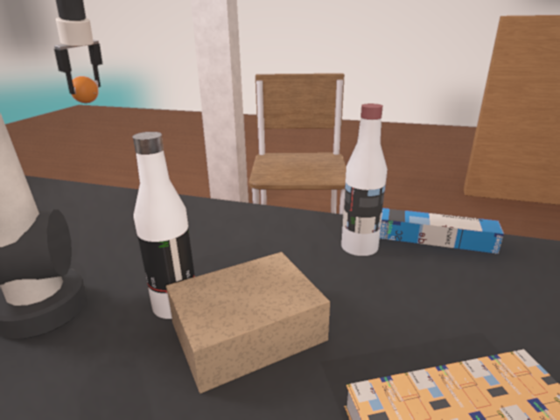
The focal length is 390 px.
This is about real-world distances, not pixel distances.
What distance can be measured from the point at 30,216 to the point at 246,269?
256 millimetres

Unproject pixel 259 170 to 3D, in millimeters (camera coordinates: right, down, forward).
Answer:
(-95, -183, 1793)

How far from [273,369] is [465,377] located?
0.19 m

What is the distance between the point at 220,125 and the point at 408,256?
5.892ft

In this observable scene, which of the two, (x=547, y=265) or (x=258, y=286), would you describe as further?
(x=547, y=265)

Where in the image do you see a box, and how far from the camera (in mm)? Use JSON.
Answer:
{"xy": [441, 230], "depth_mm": 633}

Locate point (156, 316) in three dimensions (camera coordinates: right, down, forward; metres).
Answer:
(-0.160, 0.137, 0.504)

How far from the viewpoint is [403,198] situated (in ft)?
8.49

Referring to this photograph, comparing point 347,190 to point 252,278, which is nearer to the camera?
point 252,278

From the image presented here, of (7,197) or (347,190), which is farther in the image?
(347,190)

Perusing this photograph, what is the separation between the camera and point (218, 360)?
392 millimetres

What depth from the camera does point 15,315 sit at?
45.8 cm

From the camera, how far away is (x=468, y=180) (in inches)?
100.93

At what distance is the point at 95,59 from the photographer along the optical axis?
87.6 centimetres

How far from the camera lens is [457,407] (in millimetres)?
347

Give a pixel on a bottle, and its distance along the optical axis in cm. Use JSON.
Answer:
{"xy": [365, 186], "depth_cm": 57.2}

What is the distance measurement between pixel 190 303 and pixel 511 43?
245.7 cm

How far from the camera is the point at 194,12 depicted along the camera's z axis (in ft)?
6.58

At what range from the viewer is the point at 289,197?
8.625 ft
